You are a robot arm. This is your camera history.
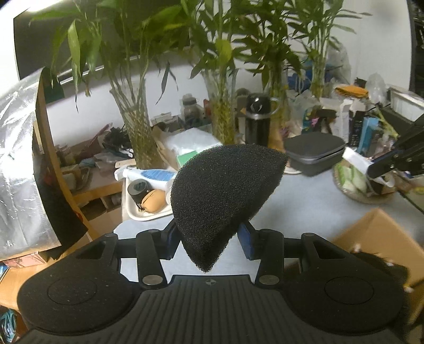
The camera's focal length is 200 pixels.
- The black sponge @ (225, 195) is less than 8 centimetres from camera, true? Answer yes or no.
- no
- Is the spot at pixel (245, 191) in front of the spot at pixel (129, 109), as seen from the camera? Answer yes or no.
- yes
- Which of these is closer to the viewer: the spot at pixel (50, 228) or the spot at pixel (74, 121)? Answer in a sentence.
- Depth-wise, of the spot at pixel (50, 228) and the spot at pixel (74, 121), the nearer is the spot at pixel (50, 228).
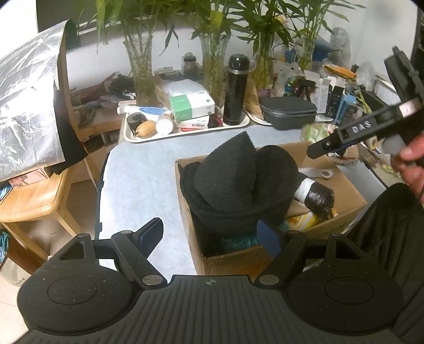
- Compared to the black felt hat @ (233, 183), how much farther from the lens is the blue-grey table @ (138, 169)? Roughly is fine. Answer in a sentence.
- The depth of the blue-grey table @ (138, 169) exceeds that of the black felt hat @ (233, 183) by 31 centimetres.
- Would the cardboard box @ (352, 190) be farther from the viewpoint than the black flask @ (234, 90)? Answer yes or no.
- no
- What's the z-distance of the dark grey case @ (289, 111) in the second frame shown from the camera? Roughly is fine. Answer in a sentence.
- Measured from the camera, the dark grey case @ (289, 111) in the second frame shown is 59 centimetres away.
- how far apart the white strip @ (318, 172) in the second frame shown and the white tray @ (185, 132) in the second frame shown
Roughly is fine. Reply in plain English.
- Straight-line distance, the white strip @ (318, 172) in the second frame shown to the white tray @ (185, 132) in the second frame shown: 41 centimetres.
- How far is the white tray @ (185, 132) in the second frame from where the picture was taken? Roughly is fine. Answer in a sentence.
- In camera coordinates, the white tray @ (185, 132) in the second frame has a depth of 60 centimetres.
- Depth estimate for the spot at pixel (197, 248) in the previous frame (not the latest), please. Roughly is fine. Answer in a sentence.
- The spot at pixel (197, 248) in the previous frame (not the latest) has a depth from the camera of 11 centimetres.
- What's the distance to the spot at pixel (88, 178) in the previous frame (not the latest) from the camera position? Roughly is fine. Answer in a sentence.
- The estimated depth of the spot at pixel (88, 178) in the previous frame (not the latest) from the camera is 78 centimetres.
